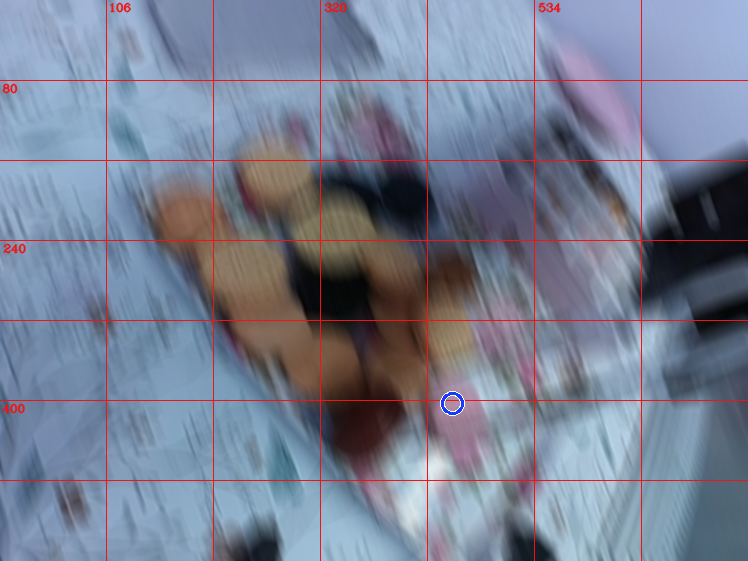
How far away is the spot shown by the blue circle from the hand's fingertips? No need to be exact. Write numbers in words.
twenty centimetres
